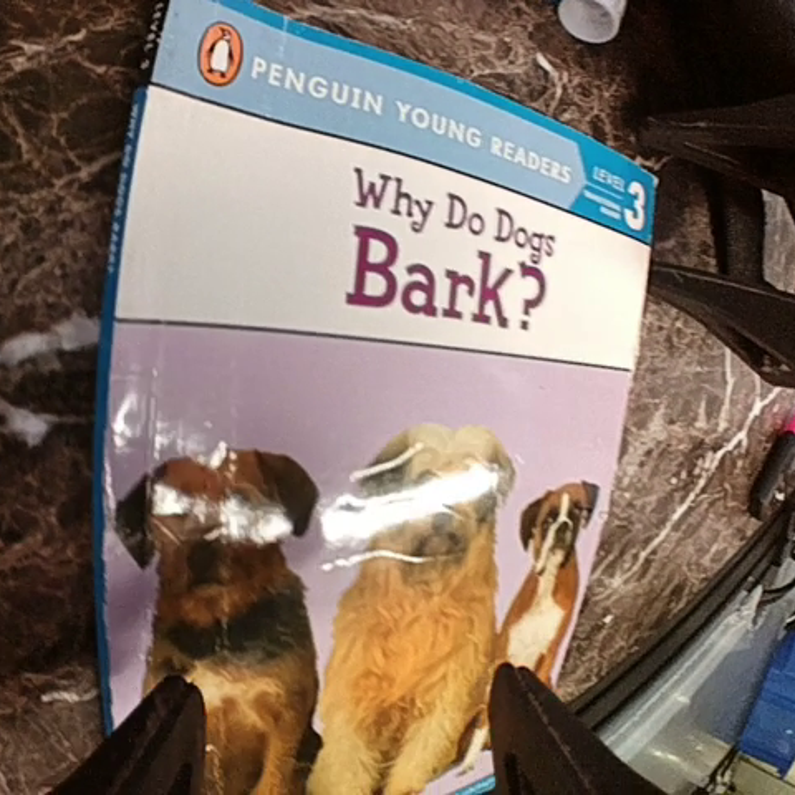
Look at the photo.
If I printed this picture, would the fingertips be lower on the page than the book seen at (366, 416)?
yes

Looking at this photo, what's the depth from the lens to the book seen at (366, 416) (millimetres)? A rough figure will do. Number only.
120

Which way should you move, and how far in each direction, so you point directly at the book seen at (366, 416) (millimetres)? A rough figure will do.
right: 4, then up: 35

